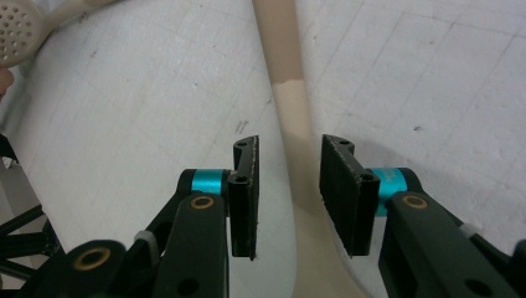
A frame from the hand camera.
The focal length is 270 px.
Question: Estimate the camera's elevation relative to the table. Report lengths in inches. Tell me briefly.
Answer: The camera is 4.6 inches above the table.

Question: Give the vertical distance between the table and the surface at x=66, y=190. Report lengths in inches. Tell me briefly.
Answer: The surface at x=66, y=190 is 0.0 inches above the table.

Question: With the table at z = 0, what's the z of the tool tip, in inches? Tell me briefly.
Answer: To bring its tips level with the table, the hand must descend 0.6 inches.

